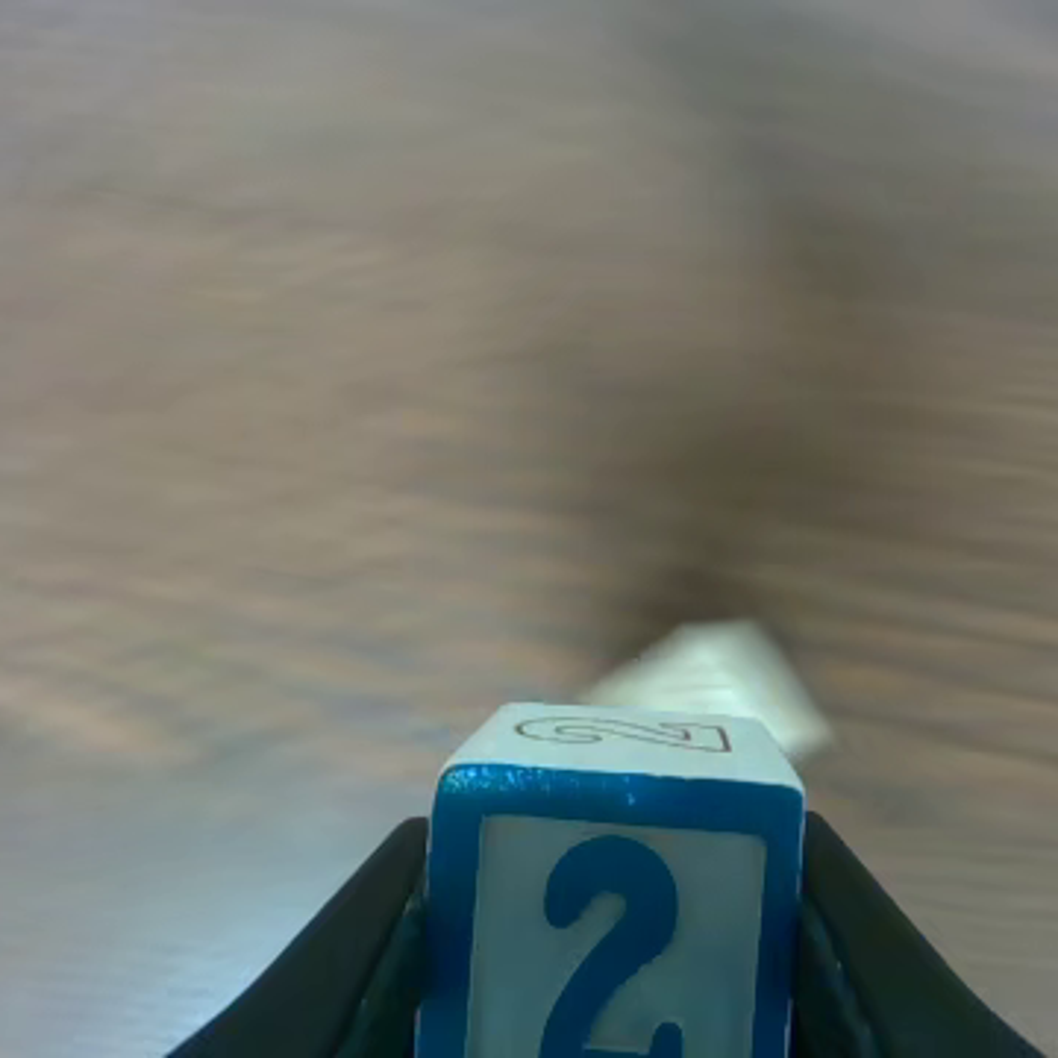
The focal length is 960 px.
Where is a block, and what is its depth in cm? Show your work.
Location: (621, 812)
Edge pixels: (427, 877), (796, 898)
Apparent size = sqrt((796 - 427)^2 + (898 - 877)^2) = 370 px
True size: about 3.0 cm
Distance = focal length * true size / apparent size = 960 * 3.0 / 370 = 7.8 cm
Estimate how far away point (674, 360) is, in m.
0.252
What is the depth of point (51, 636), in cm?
23.2
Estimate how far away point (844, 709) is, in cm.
23.2
